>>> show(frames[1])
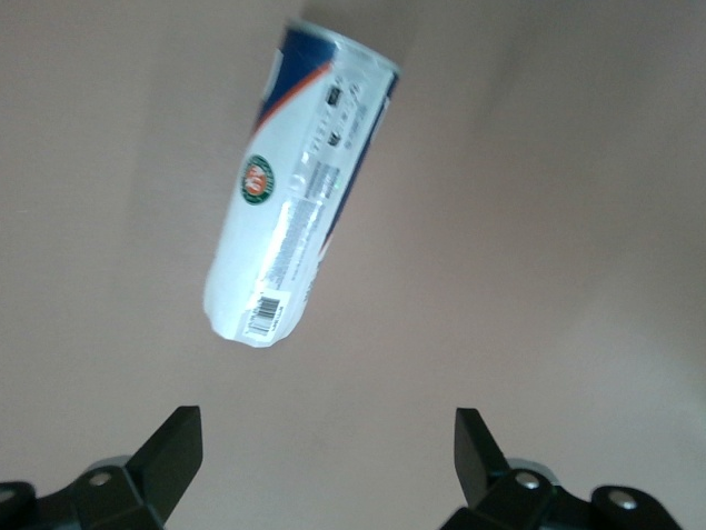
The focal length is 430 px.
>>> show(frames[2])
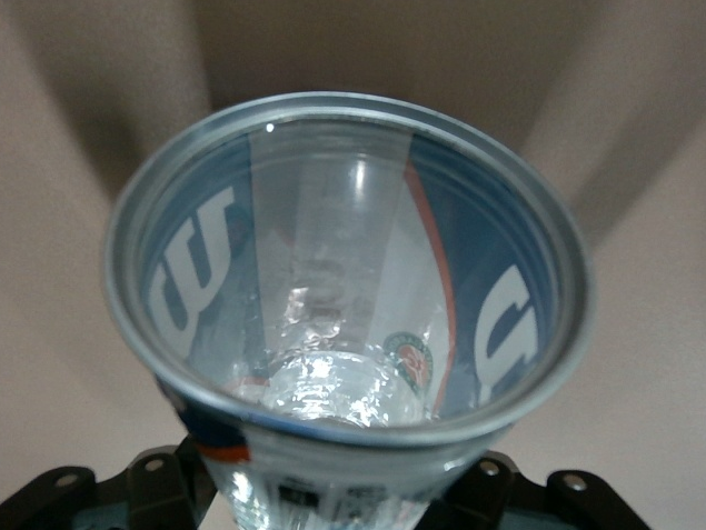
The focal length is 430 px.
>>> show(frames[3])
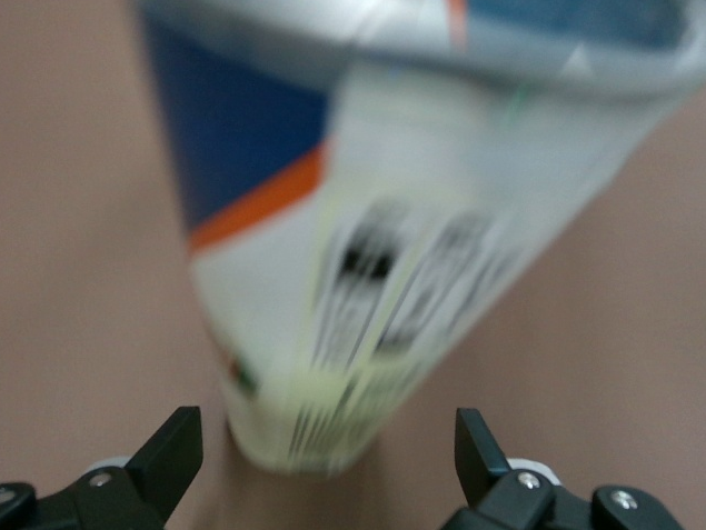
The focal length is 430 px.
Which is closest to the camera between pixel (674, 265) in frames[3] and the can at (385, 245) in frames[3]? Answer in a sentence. Between pixel (674, 265) in frames[3] and the can at (385, 245) in frames[3], the one more in the foreground is the can at (385, 245) in frames[3].
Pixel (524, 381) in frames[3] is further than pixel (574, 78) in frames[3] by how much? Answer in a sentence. Seen from the camera, pixel (524, 381) in frames[3] lies further off than pixel (574, 78) in frames[3] by about 17.0 cm.
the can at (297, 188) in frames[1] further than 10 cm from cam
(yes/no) yes
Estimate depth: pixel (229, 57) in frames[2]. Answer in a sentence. Relative to the camera, pixel (229, 57) in frames[2] sits at a depth of 9.5 cm.
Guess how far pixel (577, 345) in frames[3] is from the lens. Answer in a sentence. Looking through the camera, pixel (577, 345) in frames[3] is about 26.8 cm away.
